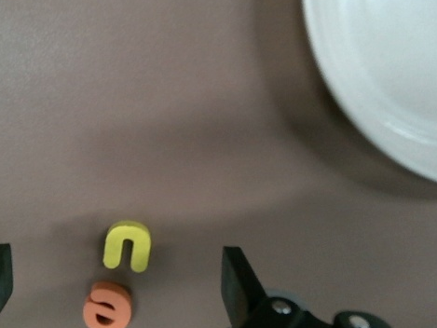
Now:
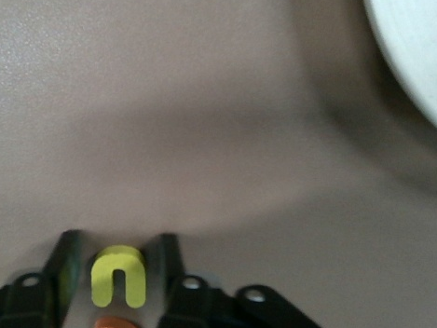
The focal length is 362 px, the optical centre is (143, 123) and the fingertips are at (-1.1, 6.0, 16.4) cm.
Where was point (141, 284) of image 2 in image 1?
[145, 254]
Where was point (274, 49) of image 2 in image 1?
[243, 69]
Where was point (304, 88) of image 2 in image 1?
[271, 108]
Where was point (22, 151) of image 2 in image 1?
[37, 143]
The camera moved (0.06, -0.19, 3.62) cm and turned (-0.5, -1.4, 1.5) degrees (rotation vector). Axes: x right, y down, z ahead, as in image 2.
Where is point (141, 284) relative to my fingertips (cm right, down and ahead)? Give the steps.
Match in image 1: (145, 254)
Lens distortion: small
With the camera's turn undone = (145, 254) rotated by (0.5, 1.4, -1.5) degrees = (157, 250)
Disparity in y = 250 - 284 = -34 px
Pixels from centre = 250 - 123 = 127 px
Depth = (focal length * move down - pixels from centre * move ahead) / disparity = (362 * (-0.19) - 127 * 3.62) / (-34) = (-68.78 - 459.74) / (-34) = -528.52 / (-34) = 15.5 cm
Right of the camera = (x - centre x) * depth / focal length = (141 - 143) * 15.5 / 362 = -0.1 cm
Down from the camera = (y - centre y) * depth / focal length = (284 - 123) * 15.5 / 362 = 6.9 cm
Offset = (right, down, depth) - fingertips = (-0.1, 6.9, 15.5) - (-1.1, 6.0, 16.4) = (1.0, 0.9, -0.9) cm
Between the fingers? yes
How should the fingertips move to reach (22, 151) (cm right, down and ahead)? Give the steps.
Match in image 1: (37, 143)
Lens distortion: small
With the camera's turn undone = (37, 143) rotated by (0.5, 1.4, -1.5) degrees = (47, 142)
Disparity in x = 47 - 22 = 25 px
Pixels from centre = 47 - 143 = -96 px
Depth = (focal length * move right - pixels from centre * move ahead) / disparity = (362 * 0.06 - (-96) * 3.62) / 25 = (21.72 - (-347.52)) / 25 = 369.24 / 25 = 14.8 cm
Right of the camera = (x - centre x) * depth / focal length = (22 - 143) * 14.8 / 362 = -4.9 cm
Down from the camera = (y - centre y) * depth / focal length = (151 - 123) * 14.8 / 362 = 1.1 cm
Offset = (right, down, depth) - fingertips = (-4.9, 1.1, 14.8) - (-1.1, 6.0, 16.4) = (-3.8, -4.9, -1.6) cm
Between the fingers? no
